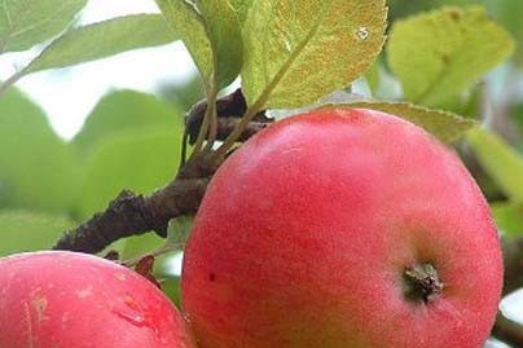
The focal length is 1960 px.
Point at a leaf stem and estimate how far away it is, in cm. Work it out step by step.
Position in the image: (206, 122)
Endpoints: (190, 162), (215, 84)
Size in pixels = sqrt((215 - 190)^2 + (162 - 84)^2) = 82 px
Real size ≈ 1.9 cm
Depth = focal length * real size / size in pixels = 1960 * 1.9 / 82 = 45.4 cm
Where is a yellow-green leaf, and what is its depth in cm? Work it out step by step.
Position in the image: (420, 117)
Endpoints: (319, 106), (473, 127)
Size in pixels = sqrt((473 - 319)^2 + (127 - 106)^2) = 155 px
Real size ≈ 3.7 cm
Depth = focal length * real size / size in pixels = 1960 * 3.7 / 155 = 46.8 cm
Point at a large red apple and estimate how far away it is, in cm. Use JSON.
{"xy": [342, 269], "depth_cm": 40.6}
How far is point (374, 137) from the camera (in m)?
0.422
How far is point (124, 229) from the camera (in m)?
0.456
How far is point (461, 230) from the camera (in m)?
0.421
